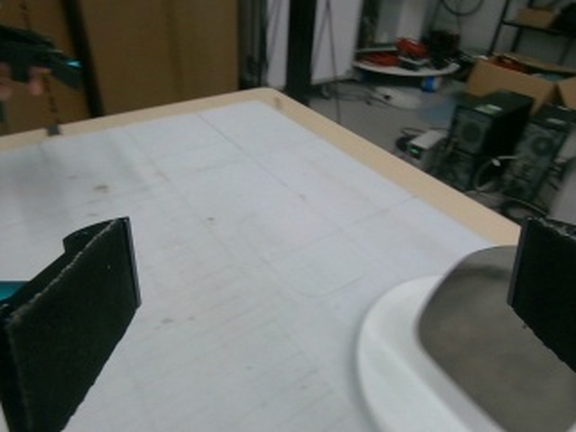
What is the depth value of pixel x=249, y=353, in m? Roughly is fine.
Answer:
Somewhere near 0.31 metres.
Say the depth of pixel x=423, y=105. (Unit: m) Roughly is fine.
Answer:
It's 2.66 metres away.
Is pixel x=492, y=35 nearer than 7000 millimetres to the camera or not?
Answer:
Yep
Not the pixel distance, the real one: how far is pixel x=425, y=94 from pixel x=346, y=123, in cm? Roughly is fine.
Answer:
It comes to 85 centimetres.
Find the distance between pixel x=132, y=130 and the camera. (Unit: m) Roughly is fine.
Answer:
Around 0.63 metres.
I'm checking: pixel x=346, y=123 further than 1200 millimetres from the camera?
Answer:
Yep
